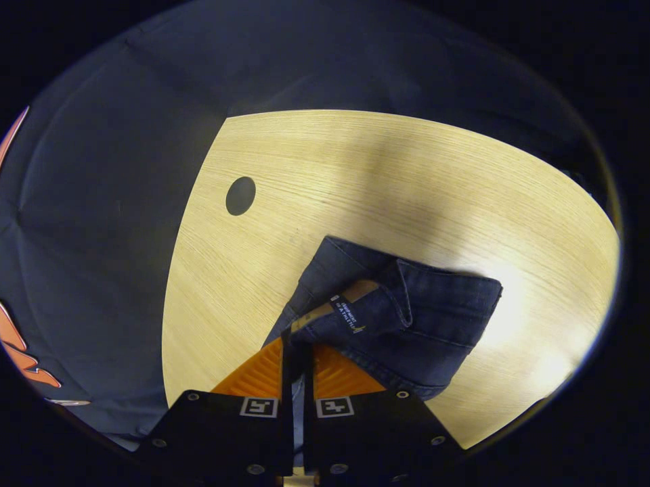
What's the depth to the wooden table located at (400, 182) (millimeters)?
174 mm
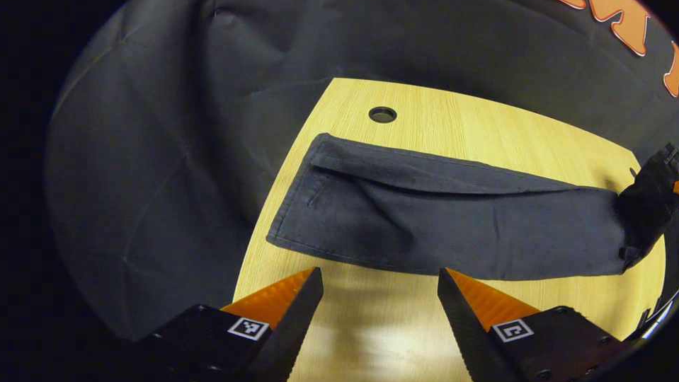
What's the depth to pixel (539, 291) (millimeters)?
172 mm
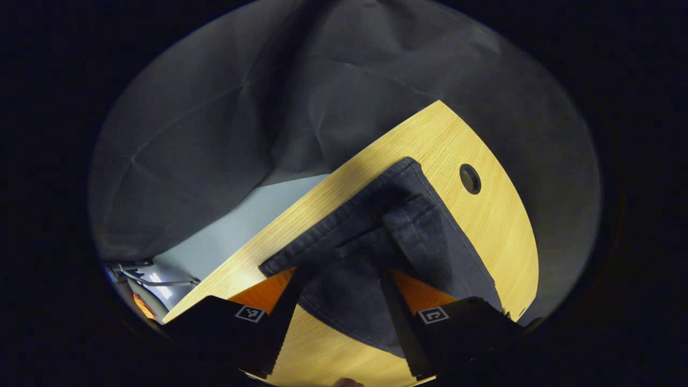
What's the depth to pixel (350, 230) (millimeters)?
163 mm
